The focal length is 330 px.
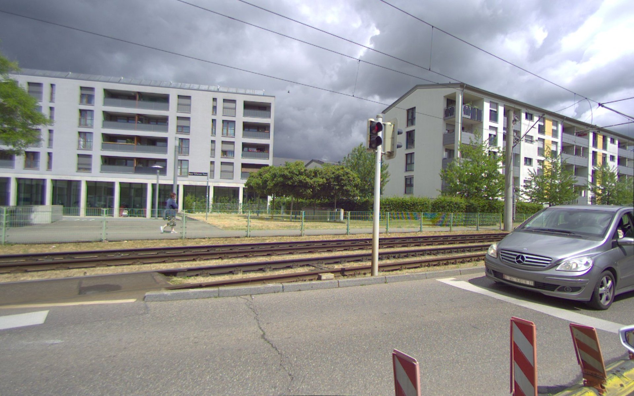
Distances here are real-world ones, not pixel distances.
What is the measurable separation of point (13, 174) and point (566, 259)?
180 ft

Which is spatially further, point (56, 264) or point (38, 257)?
point (38, 257)

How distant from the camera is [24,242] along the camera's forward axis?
10.1 meters

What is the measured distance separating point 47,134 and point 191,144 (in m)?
17.4

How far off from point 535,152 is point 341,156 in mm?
28564

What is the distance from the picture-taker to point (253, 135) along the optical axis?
45.4m

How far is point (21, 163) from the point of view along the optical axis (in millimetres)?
40563

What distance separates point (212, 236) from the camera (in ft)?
42.1

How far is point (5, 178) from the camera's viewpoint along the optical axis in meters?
44.2

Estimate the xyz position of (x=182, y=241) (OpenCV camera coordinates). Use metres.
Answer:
(-5.04, 1.44, 11.93)

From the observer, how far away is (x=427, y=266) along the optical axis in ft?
26.9

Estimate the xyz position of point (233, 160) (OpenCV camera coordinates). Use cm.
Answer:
(-1186, -524, 4477)

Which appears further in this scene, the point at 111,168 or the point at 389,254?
the point at 111,168

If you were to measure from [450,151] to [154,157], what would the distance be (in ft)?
129

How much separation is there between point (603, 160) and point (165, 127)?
6633 cm

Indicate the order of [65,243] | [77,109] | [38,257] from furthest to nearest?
[77,109] > [65,243] > [38,257]

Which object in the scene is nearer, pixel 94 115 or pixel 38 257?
pixel 38 257

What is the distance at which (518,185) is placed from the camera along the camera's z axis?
40.2 metres

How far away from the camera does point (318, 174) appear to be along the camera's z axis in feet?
79.7

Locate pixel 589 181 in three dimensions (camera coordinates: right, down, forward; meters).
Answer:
(41.38, -2.81, 49.74)

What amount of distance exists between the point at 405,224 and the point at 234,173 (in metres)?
29.2

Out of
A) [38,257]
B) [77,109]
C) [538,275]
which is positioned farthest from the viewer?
[77,109]

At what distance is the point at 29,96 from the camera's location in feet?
45.2
